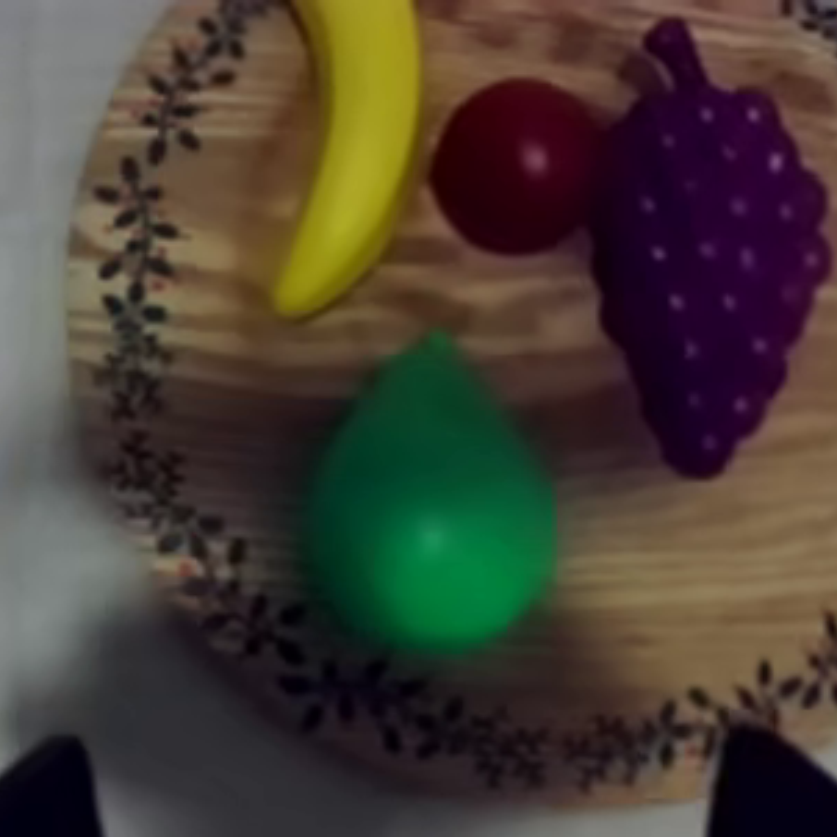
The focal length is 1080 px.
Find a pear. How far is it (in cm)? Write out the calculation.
Location: (428, 552)
Opposite edges: (348, 415), (506, 629)
Size in pixels = √((506 - 348)² + (629 - 415)²) = 266 px
Real size ≈ 6.3 cm
Distance from the camera = focal length · real size / size in pixels = 1080 · 6.3 / 266 = 25.6 cm
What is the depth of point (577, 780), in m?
0.290
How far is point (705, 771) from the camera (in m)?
0.295
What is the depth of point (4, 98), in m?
0.284
